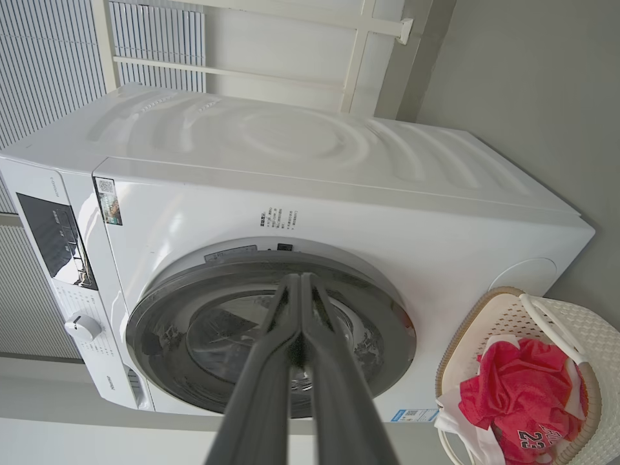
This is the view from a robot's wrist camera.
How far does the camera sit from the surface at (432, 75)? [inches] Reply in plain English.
Measured from the camera, the surface at (432, 75) is 41.0 inches away.
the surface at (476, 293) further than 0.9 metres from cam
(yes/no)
No.
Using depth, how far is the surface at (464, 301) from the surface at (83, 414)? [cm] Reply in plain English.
A string stretched from the surface at (464, 301) to the surface at (83, 414) would measure 214.8 centimetres.
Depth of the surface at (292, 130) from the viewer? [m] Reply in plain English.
The surface at (292, 130) sits 0.598 metres from the camera.
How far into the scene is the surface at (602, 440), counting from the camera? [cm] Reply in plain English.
The surface at (602, 440) appears at a camera distance of 32.3 centimetres.
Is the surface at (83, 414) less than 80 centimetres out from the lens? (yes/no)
No.
